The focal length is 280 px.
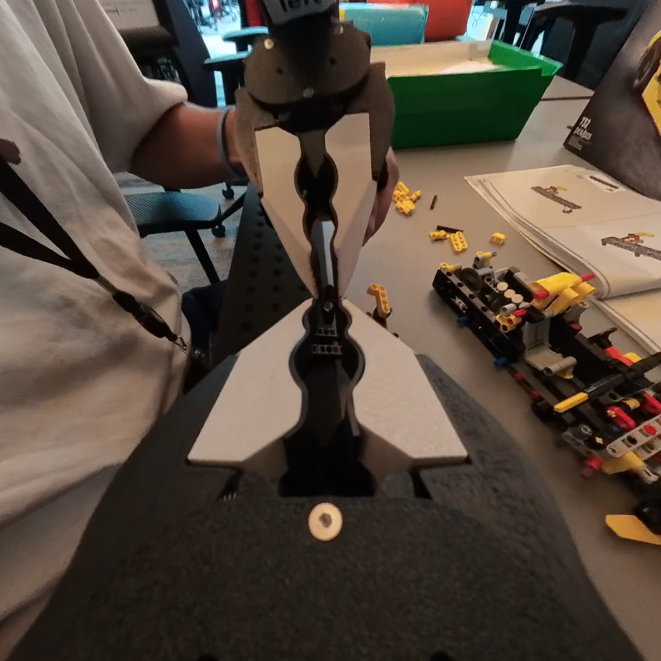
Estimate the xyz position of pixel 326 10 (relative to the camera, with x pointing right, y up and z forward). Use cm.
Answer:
(-0.2, 18.0, 15.6)

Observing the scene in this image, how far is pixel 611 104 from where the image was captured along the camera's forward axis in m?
0.411

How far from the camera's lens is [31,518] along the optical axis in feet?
0.494

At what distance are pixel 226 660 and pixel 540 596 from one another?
4.5 cm

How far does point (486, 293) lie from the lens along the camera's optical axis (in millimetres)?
261

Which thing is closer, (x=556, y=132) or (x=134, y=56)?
(x=134, y=56)

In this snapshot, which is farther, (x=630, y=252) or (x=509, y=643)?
(x=630, y=252)

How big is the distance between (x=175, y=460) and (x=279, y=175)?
0.145 m

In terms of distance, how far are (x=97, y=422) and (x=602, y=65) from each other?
1.581 m

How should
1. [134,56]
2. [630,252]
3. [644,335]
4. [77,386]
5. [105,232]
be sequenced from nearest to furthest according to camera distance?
[77,386]
[105,232]
[644,335]
[630,252]
[134,56]

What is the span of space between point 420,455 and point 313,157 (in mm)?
173

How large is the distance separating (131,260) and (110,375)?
3.97 inches

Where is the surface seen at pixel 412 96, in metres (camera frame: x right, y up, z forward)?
(0.126, 0.358, 0.425)

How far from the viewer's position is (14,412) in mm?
145

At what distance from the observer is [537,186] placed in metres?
0.407

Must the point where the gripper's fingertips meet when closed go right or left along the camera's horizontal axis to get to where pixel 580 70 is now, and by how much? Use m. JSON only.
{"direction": "right", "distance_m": 0.858}

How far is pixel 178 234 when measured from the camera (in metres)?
1.543

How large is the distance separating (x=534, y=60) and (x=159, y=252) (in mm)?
1572

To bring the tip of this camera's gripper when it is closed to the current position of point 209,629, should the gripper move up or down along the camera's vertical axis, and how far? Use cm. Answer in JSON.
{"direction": "down", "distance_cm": 5.7}

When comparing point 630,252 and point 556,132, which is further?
point 556,132

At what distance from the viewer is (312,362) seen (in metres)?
0.214

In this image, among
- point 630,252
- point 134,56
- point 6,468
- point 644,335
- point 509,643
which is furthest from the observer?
point 134,56

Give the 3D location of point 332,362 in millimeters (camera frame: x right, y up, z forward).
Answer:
(1, -25, 218)

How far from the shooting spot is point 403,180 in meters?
0.429

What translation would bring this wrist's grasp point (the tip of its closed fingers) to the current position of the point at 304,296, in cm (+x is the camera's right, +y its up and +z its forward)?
(-2.3, 1.6, 10.3)

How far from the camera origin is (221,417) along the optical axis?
74 mm

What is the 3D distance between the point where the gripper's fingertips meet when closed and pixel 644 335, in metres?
0.292
